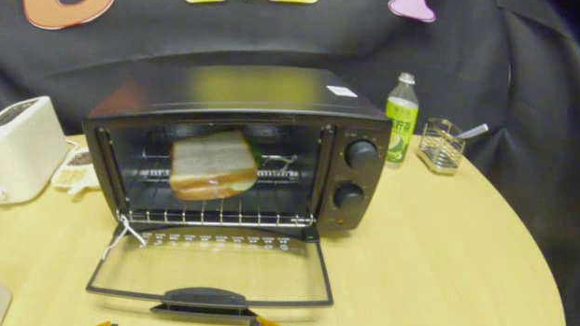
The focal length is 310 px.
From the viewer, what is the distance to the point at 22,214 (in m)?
0.36

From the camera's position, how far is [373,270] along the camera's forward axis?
0.35m

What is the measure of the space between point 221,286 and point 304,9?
2.395 feet

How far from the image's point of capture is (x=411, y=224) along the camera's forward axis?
1.429ft

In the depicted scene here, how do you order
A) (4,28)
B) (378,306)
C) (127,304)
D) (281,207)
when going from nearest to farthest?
(127,304) → (378,306) → (281,207) → (4,28)

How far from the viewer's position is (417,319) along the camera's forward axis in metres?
0.29

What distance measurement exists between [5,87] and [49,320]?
794mm

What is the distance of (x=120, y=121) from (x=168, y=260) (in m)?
0.20

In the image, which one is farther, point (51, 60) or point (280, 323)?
point (51, 60)

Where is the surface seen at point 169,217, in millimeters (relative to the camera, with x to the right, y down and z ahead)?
(-154, 79, 367)

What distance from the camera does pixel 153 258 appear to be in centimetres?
32.4

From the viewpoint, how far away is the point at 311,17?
0.70 meters

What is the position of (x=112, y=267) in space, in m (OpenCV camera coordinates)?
(-0.205, 0.140, 0.296)

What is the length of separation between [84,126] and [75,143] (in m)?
0.41

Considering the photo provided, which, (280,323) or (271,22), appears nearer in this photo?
(280,323)

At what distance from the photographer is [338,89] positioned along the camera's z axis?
38.0cm

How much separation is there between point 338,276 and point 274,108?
22.5 cm

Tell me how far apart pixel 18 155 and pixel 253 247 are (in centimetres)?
40.2

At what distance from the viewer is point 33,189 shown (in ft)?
1.27

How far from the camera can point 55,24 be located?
0.55 m

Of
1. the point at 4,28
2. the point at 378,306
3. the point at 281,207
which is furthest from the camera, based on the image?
the point at 4,28

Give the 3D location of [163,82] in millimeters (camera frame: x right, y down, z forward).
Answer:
(-156, -128, 370)

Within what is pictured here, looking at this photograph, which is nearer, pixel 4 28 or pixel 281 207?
pixel 281 207
